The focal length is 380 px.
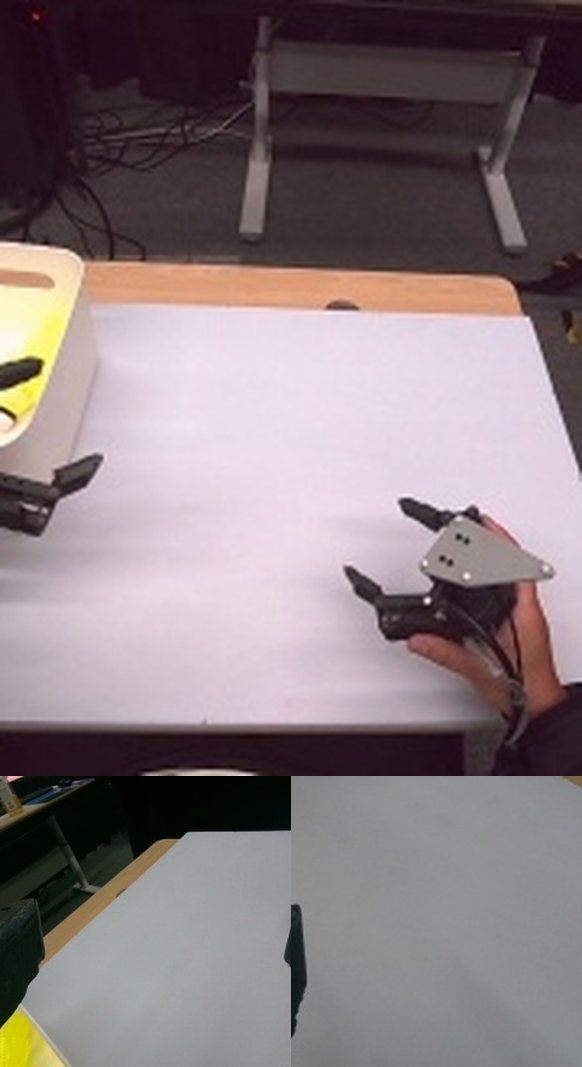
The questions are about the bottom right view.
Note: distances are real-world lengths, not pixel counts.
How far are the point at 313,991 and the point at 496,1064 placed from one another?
0.086 metres

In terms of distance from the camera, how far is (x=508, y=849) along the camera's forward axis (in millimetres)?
297

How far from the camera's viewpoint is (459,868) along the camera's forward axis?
0.264 meters

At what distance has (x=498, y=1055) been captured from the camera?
172 mm

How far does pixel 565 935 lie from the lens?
24.0cm

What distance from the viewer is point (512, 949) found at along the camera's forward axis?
22.0 centimetres

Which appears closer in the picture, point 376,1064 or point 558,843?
point 376,1064

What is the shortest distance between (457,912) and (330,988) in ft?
0.298

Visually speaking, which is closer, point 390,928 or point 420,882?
point 390,928

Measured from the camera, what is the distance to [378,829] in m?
0.275

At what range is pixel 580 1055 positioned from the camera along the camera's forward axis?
18.2 cm

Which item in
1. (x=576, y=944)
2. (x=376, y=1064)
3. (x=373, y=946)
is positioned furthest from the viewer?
(x=576, y=944)

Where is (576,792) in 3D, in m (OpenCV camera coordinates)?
(0.148, -0.138, 0.409)

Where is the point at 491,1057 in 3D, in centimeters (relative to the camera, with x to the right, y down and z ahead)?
(2.3, 5.9, 17.1)

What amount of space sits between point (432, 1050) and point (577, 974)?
3.90 inches

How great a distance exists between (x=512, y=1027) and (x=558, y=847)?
184 millimetres

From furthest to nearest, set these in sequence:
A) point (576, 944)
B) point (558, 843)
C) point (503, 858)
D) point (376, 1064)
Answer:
point (558, 843)
point (503, 858)
point (576, 944)
point (376, 1064)

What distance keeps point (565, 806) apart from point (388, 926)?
10.05 inches

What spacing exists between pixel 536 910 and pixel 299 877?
0.150 meters

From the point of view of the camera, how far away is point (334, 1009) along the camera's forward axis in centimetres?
16.7

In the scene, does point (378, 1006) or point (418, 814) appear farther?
point (418, 814)

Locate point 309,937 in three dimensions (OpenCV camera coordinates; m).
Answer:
(-0.064, 0.008, 0.192)

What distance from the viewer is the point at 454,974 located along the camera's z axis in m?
0.198
